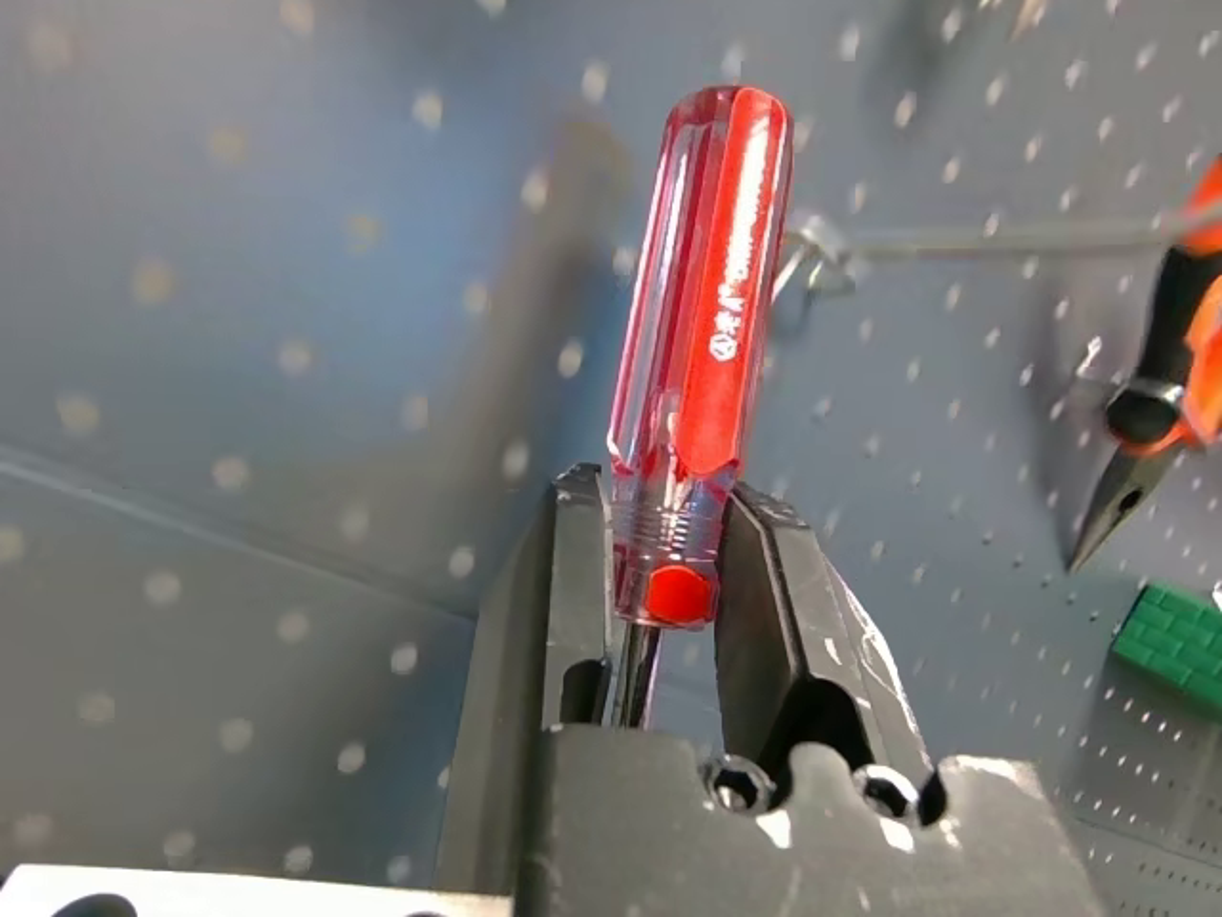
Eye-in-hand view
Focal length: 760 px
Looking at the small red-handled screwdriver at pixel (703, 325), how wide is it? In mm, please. I'd estimate 32 millimeters.
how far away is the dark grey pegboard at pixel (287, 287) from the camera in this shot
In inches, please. I'd say 5.7 inches.
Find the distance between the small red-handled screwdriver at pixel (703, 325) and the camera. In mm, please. About 168 millimeters from the camera.
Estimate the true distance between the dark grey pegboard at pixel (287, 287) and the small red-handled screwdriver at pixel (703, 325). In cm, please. ~8.6 centimeters
